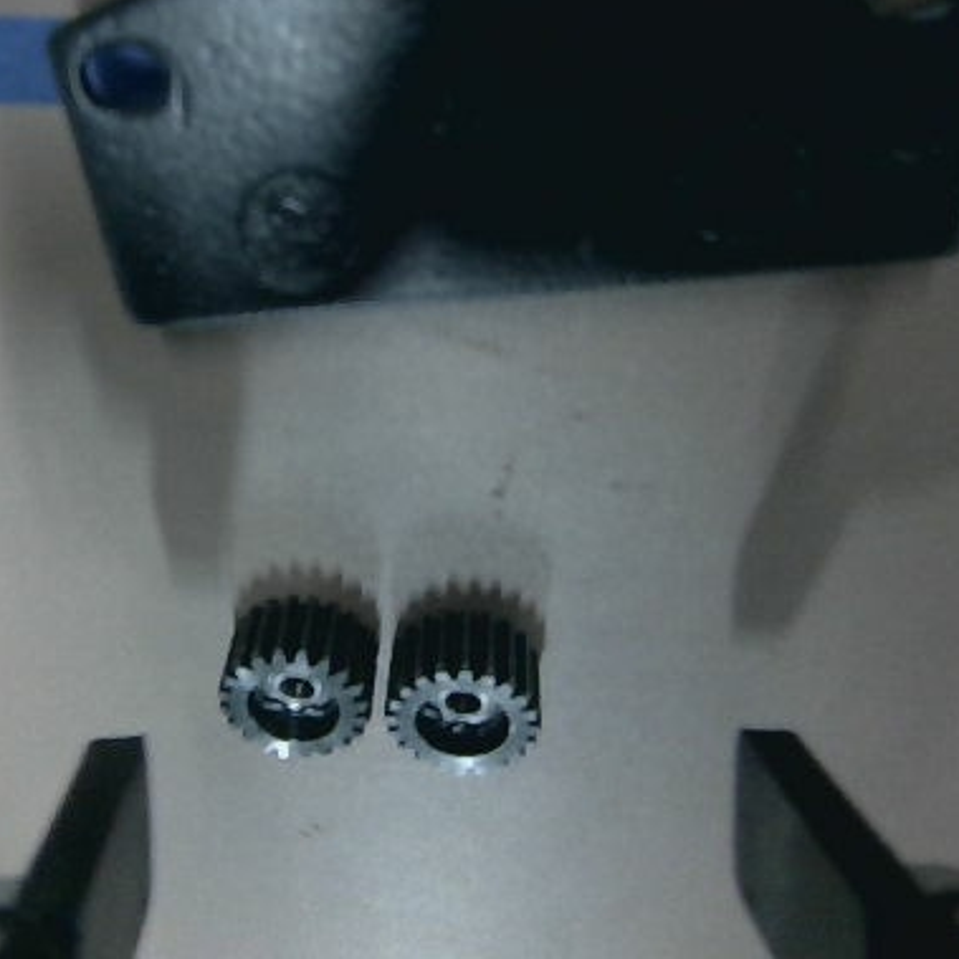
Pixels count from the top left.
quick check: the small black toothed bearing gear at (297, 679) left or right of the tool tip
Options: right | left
left
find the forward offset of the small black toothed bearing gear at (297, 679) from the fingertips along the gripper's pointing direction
0.5 inches.
